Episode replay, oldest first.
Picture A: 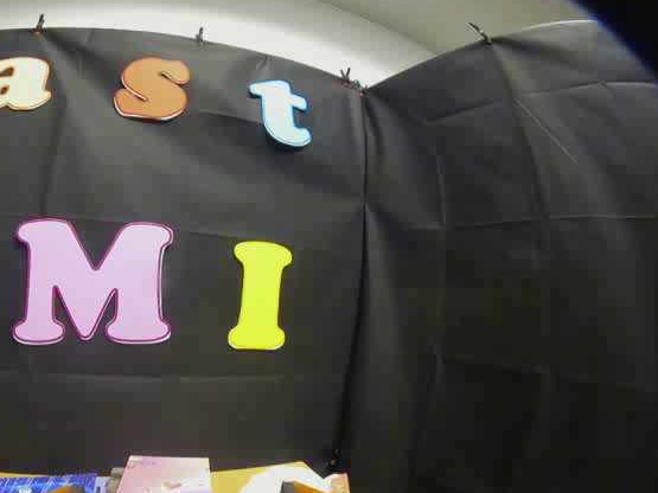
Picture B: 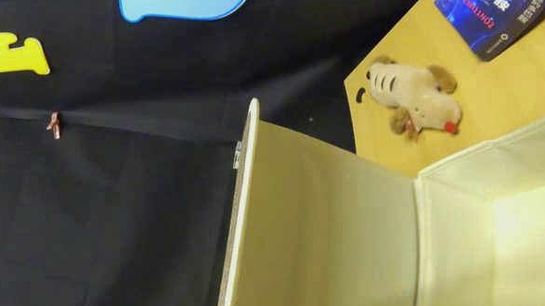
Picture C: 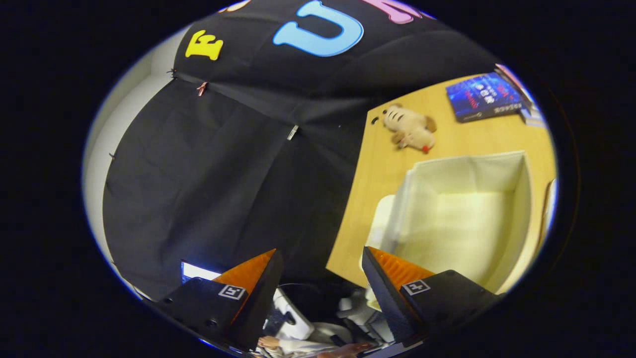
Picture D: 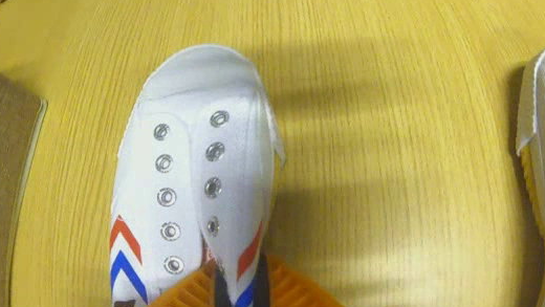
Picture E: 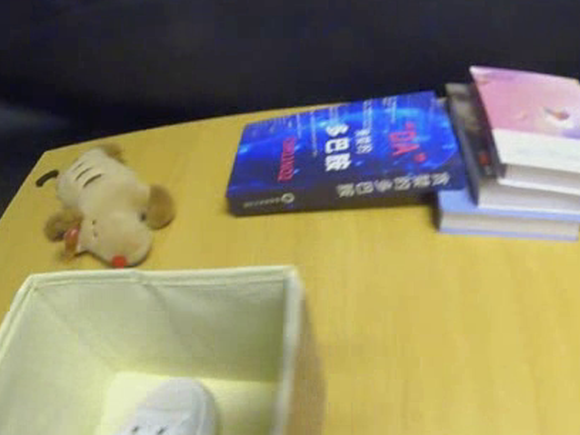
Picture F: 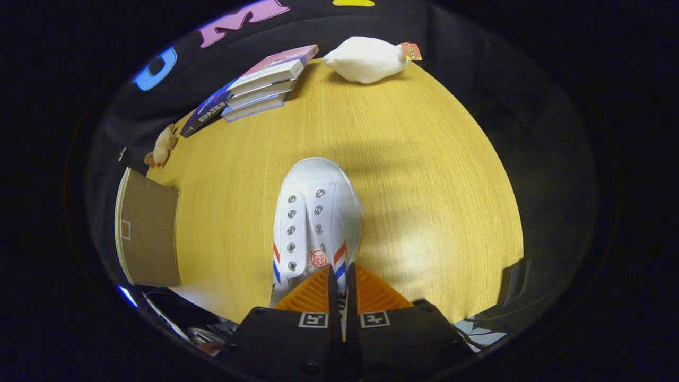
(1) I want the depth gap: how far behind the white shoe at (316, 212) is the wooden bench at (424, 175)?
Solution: 5.8 cm behind.
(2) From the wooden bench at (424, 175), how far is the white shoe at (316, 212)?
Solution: Looks like 14.9 cm.
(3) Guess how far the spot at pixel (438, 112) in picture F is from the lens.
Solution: Close to 24.4 cm.
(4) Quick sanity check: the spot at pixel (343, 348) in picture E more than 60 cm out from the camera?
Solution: No.
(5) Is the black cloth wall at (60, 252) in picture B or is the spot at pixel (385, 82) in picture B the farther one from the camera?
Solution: Looks like the black cloth wall at (60, 252) in picture B.
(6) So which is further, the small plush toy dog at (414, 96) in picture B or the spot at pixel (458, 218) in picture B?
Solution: I'd go with the small plush toy dog at (414, 96) in picture B.
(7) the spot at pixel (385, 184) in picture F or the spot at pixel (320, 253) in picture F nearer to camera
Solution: The spot at pixel (320, 253) in picture F is in front.
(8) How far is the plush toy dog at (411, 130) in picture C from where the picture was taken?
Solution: 40.0 cm from the camera.
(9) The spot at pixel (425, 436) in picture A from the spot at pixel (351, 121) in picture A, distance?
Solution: About 106.9 cm, straight-line.
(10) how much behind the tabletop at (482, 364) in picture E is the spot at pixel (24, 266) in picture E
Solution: Roughly 22.7 cm farther from the camera.
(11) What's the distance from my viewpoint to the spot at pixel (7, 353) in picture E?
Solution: Somewhere near 24.1 cm.
